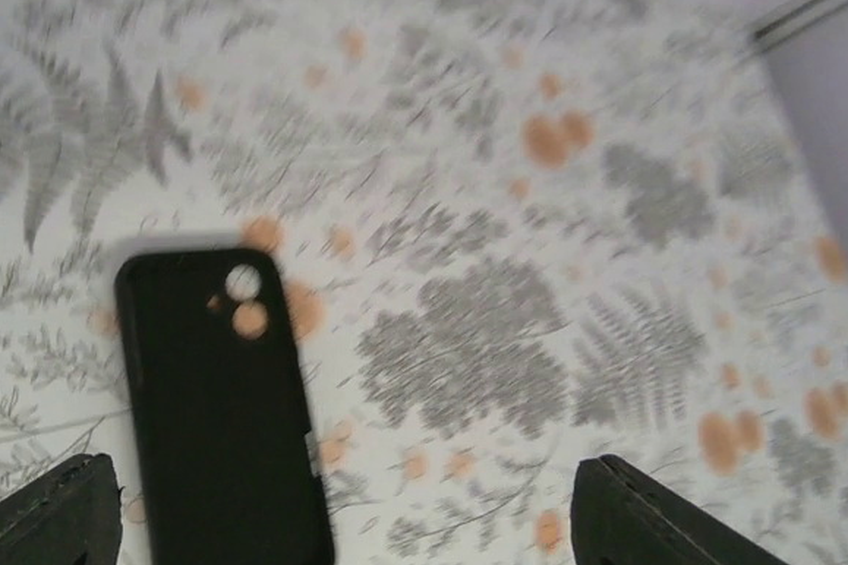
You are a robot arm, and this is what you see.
(1) In the end effector frame, what up/down move lines me up with the phone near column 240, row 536? Measure in millimetres.
Solution: 142 millimetres down
(2) The phone: still ahead of the fingertips after they advance 200 millimetres in the direction they face? Reply YES or NO.
Solution: NO
(3) For the next grasp on the phone, shift left or shift right?
Solution: left
